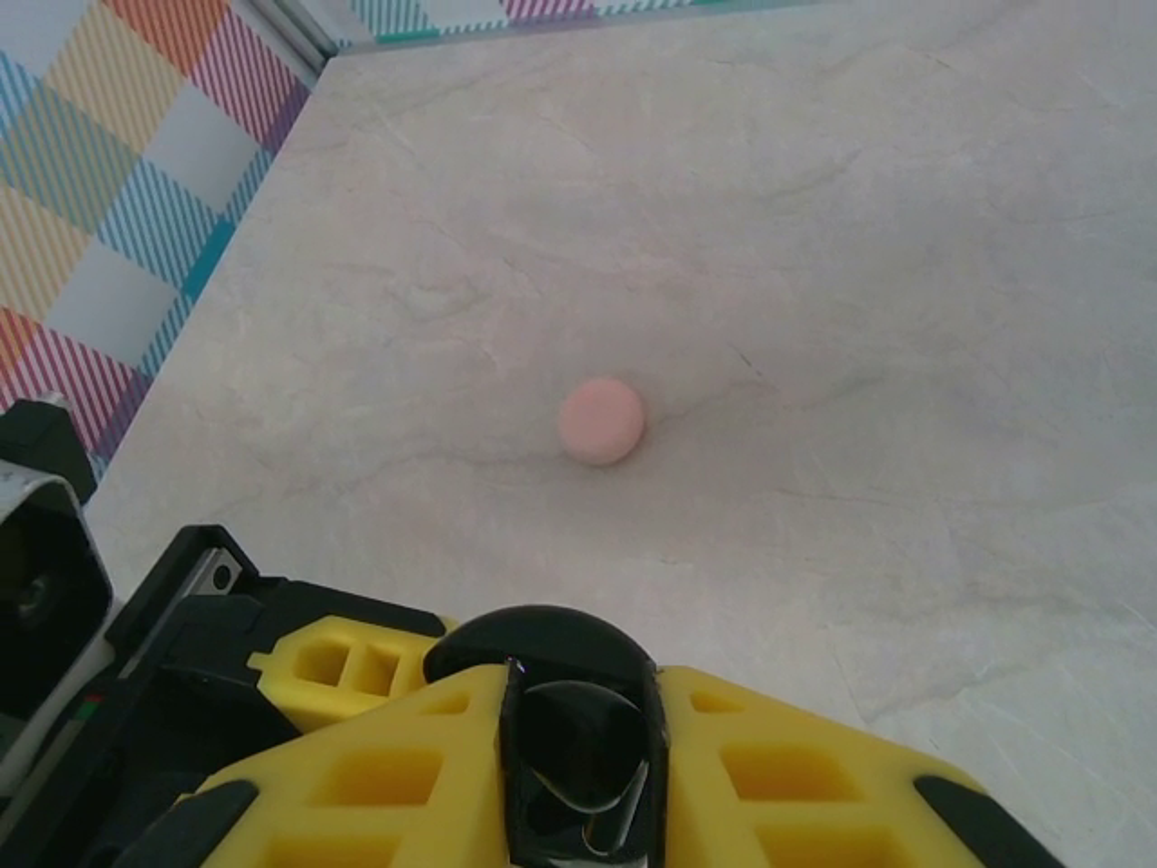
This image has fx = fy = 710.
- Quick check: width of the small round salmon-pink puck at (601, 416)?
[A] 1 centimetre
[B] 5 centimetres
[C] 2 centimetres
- B
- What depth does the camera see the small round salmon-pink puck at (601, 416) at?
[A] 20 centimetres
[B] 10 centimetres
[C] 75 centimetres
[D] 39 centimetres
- D
